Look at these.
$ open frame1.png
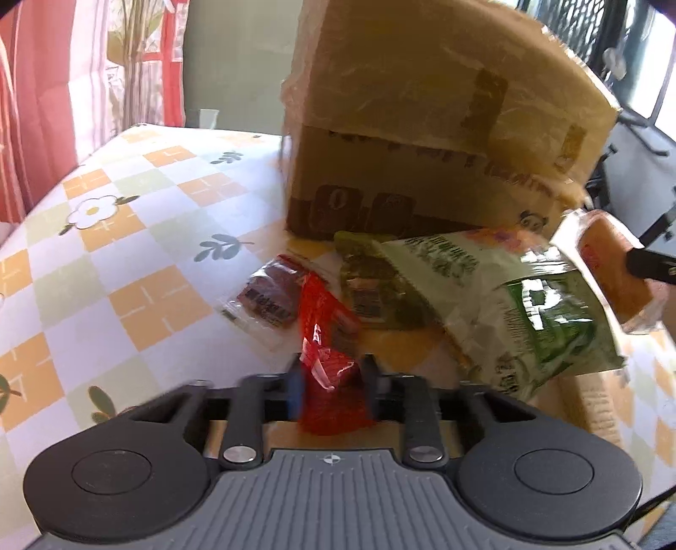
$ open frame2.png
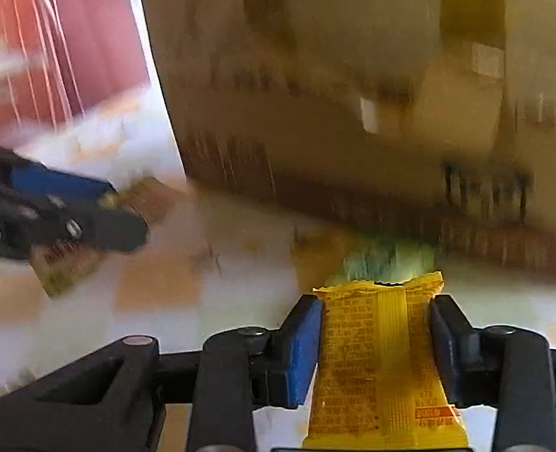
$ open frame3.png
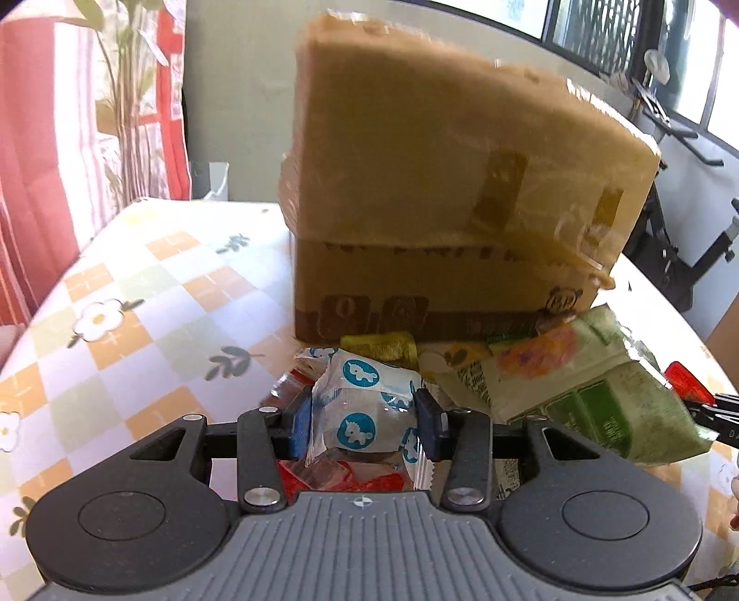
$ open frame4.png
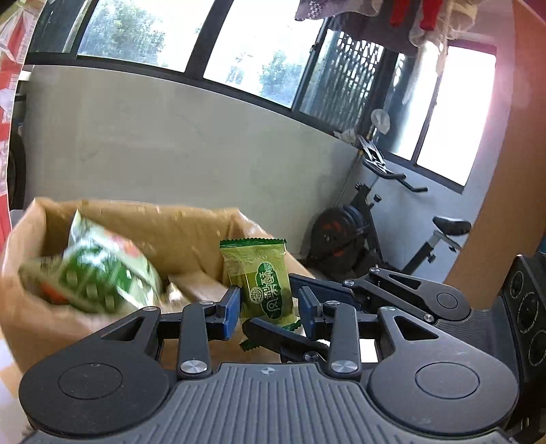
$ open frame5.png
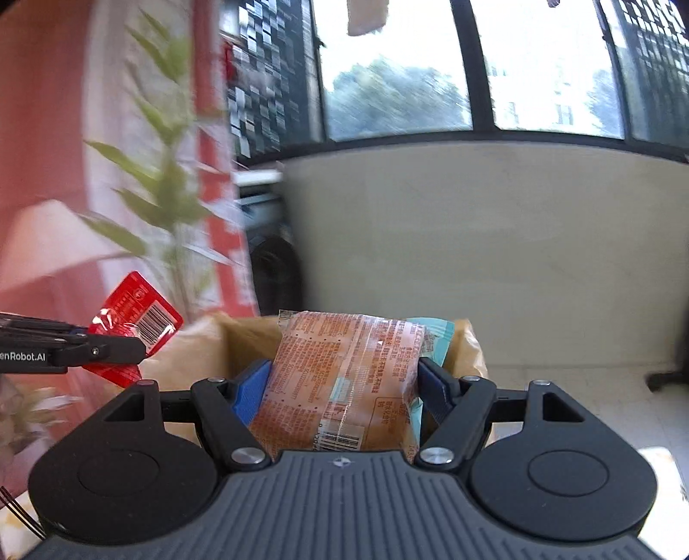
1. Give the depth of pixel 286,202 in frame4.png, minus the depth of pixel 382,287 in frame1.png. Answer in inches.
59.7 inches
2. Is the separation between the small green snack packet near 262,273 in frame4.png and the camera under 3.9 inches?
nope
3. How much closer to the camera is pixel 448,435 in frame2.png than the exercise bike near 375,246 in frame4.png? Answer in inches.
50.6 inches
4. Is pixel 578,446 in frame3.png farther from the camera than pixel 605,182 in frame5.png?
nope
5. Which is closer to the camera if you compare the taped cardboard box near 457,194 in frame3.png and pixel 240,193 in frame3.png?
the taped cardboard box near 457,194 in frame3.png
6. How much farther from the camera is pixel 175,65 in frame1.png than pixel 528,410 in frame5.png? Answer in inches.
16.8 inches
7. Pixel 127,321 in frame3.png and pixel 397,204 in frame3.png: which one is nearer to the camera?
pixel 397,204 in frame3.png
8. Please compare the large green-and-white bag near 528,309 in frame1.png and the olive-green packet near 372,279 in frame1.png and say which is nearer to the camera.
the large green-and-white bag
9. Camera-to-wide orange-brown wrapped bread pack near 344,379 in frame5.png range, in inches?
4.6 inches
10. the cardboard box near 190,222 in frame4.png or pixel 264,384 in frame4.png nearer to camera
pixel 264,384 in frame4.png
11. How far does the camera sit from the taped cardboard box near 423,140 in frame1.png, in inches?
7.7 inches
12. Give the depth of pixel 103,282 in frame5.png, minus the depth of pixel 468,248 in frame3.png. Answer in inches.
9.7 inches
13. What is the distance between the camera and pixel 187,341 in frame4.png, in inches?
2.9 inches
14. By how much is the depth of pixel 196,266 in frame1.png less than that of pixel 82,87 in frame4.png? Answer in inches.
23.8 inches
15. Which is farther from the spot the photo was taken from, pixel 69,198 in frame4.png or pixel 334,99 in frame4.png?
pixel 334,99 in frame4.png
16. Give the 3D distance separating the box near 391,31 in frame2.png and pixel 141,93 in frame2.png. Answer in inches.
20.3 inches
